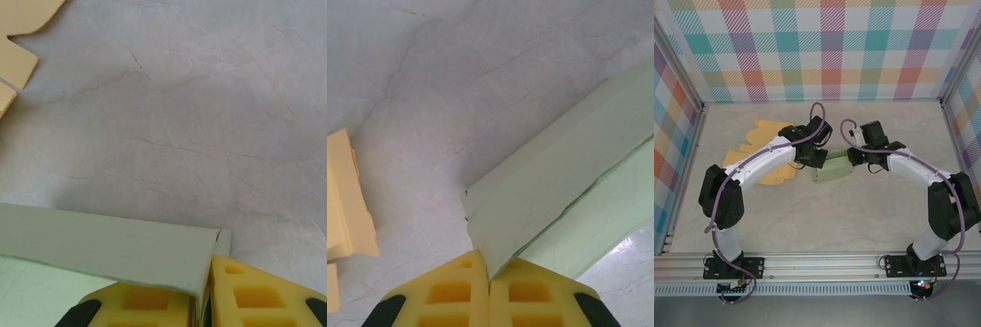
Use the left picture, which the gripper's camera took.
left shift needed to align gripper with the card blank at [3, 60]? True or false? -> True
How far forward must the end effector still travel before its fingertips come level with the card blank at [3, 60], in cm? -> 22.1 cm
